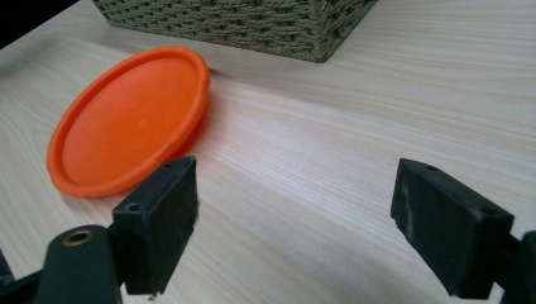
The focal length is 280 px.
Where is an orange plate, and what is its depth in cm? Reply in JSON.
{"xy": [129, 120], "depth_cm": 24.1}
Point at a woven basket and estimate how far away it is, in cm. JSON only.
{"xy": [296, 28], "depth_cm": 21.2}
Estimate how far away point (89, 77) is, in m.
0.33
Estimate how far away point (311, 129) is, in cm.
18.3
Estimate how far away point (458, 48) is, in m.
0.19
